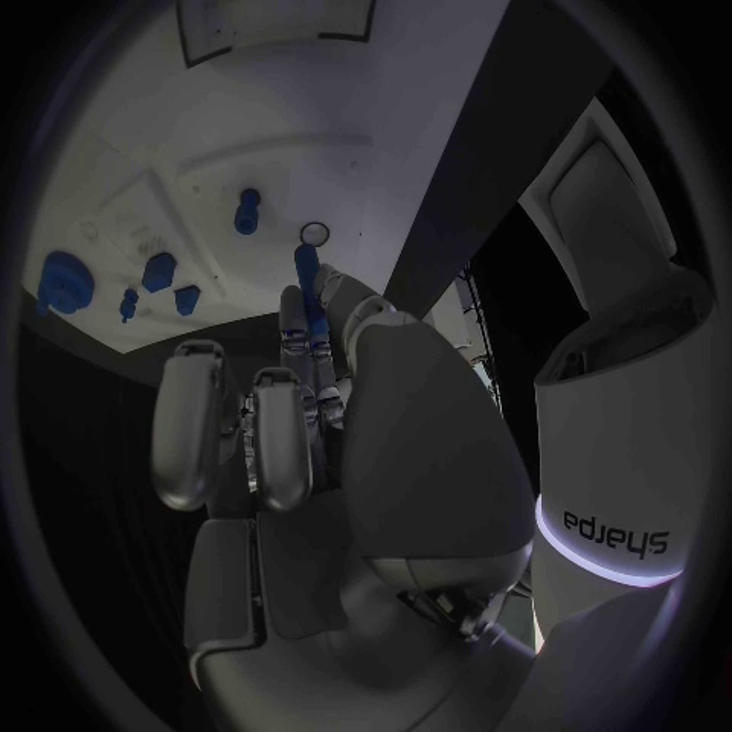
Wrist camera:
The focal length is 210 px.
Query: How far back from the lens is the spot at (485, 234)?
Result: Roughly 7.1 inches.
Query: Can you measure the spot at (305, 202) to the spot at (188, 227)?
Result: Roughly 3.3 inches.
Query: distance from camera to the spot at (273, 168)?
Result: Roughly 3.4 inches.
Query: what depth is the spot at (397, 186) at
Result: Roughly 4.8 inches.
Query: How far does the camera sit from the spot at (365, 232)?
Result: Roughly 6.1 inches.
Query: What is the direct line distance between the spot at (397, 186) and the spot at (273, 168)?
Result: Roughly 3.2 inches.
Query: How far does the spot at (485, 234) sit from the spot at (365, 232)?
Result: Roughly 5.4 inches.
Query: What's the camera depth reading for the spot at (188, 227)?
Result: Roughly 3.9 inches.
